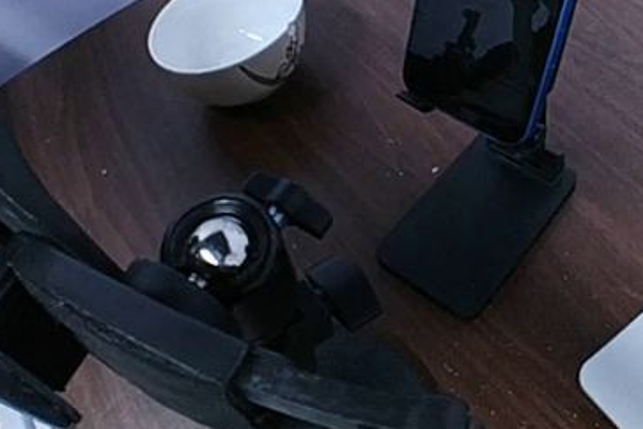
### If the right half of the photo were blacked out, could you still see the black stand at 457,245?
no

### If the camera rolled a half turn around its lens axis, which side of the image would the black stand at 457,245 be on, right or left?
left

